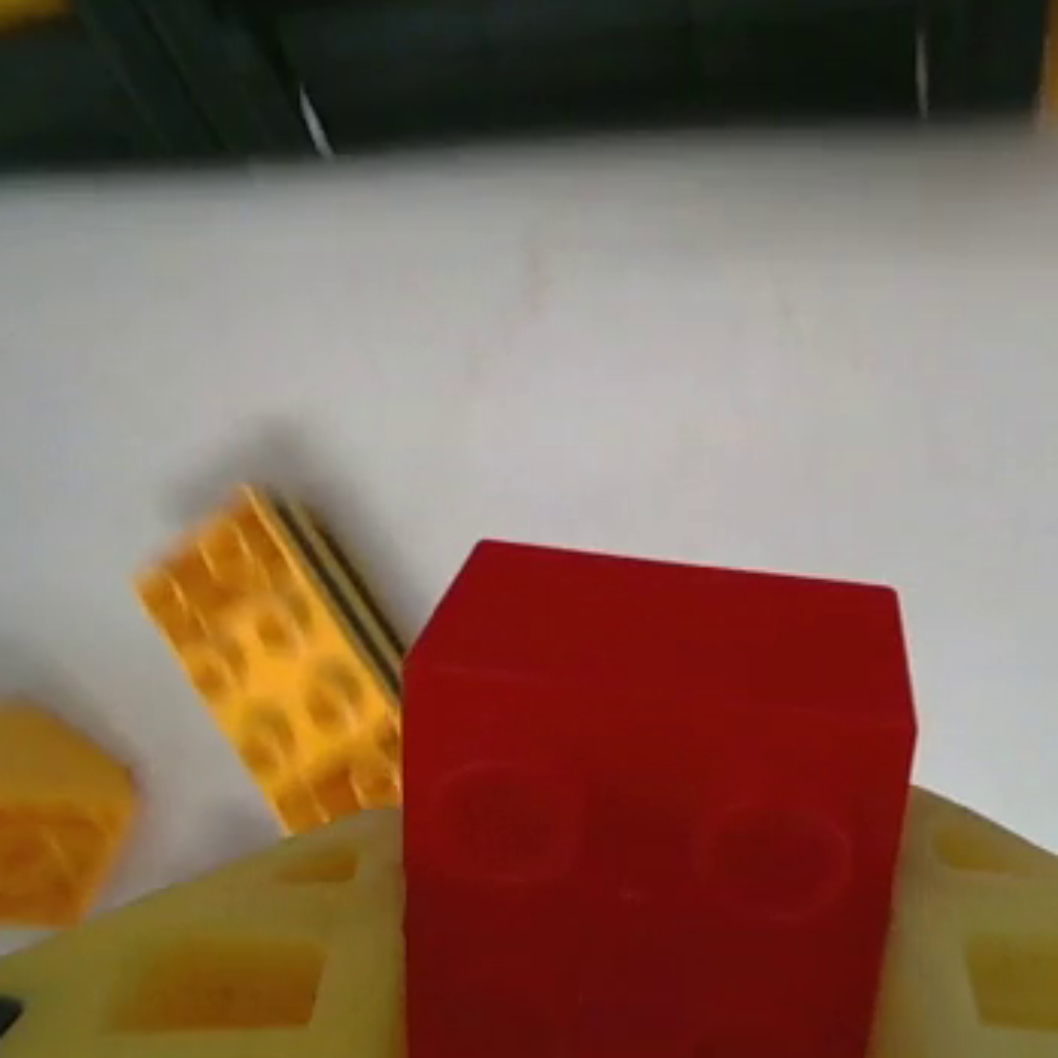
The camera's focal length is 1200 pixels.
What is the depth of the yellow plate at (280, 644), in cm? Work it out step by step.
Real size ≈ 3.4 cm
Opposite edges: (212, 712), (378, 606)
Size in pixels = √((378 - 212)² + (712 - 606)²) = 197 px
Distance = focal length × real size / size in pixels = 1200 × 3.4 / 197 = 20.7 cm
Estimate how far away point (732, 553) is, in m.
0.21
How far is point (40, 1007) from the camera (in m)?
0.06
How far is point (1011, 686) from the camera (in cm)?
19.6
